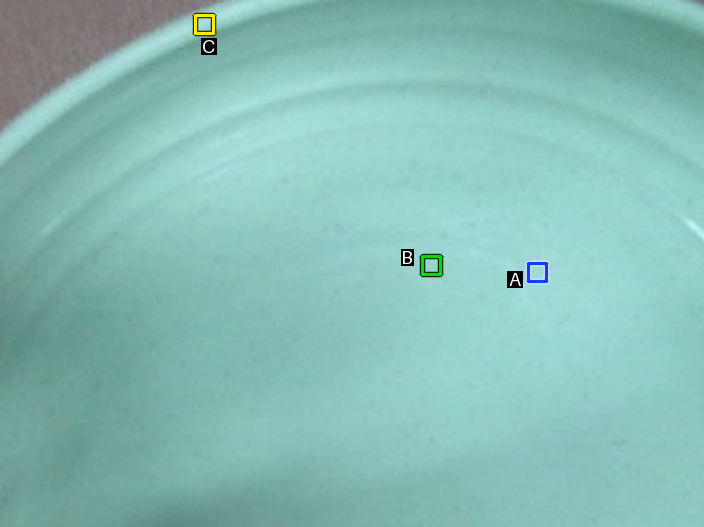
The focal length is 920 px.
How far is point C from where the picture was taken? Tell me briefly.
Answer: Roughly 12.9 cm.
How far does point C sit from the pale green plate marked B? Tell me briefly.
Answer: Around 5.5 cm, point to point.
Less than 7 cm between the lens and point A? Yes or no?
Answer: no
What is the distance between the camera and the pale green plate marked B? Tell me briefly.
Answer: The camera is 15.8 cm from the pale green plate marked B.
